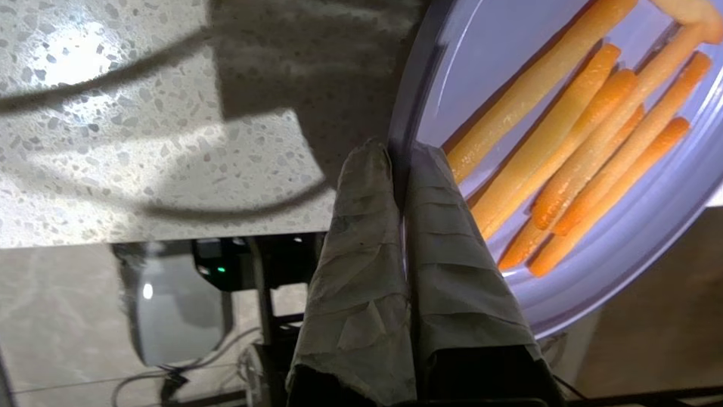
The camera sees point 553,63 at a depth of 15.8 centimeters.
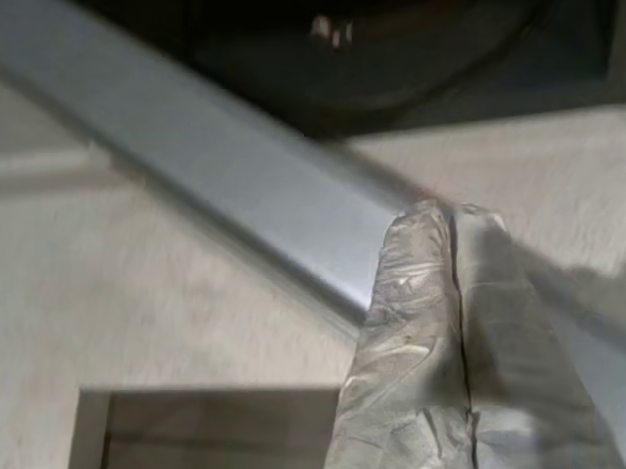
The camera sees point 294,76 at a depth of 45.4 centimeters.
